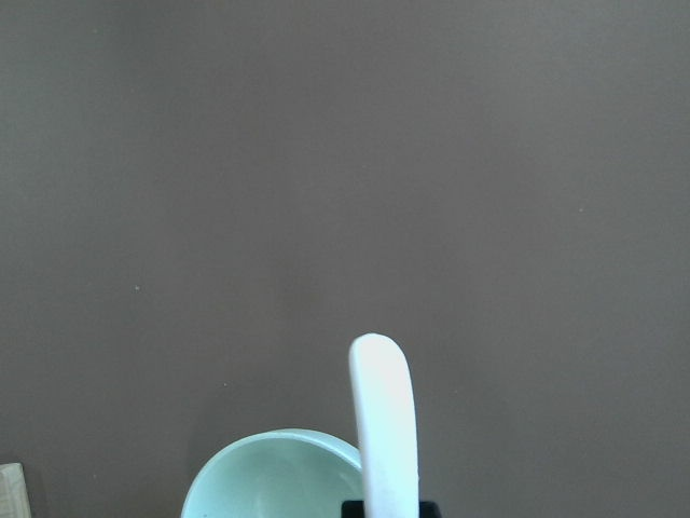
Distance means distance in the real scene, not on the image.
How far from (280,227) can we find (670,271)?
0.226m

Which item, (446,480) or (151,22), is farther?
(151,22)

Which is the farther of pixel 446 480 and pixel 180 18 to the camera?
pixel 180 18

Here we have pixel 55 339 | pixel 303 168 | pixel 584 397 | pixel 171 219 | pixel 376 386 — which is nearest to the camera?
pixel 376 386

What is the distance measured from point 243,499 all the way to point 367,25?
30.2cm

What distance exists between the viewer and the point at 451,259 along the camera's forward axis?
297 mm

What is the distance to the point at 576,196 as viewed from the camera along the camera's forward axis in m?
0.280

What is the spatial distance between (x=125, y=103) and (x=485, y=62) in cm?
25.1

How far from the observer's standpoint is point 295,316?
1.060 feet

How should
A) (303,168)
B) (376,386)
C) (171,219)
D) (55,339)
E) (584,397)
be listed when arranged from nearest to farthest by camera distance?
(376,386), (584,397), (303,168), (171,219), (55,339)

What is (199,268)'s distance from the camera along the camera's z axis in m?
0.343

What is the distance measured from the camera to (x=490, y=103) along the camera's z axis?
0.961 feet

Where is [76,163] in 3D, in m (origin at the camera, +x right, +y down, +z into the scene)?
(-0.202, -0.070, 0.372)

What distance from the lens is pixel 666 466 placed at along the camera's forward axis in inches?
10.43

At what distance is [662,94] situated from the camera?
0.269 meters

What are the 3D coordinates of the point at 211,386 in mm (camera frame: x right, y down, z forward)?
(-91, 88, 339)

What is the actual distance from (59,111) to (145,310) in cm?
16.7

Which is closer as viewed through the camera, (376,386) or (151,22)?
(376,386)

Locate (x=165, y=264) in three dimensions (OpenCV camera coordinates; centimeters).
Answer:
(-12.7, 0.5, 35.0)

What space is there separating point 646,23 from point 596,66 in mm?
33

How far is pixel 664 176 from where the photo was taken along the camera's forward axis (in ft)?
0.880

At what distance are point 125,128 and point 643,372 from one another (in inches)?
14.48

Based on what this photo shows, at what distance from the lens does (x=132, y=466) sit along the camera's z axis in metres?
0.355
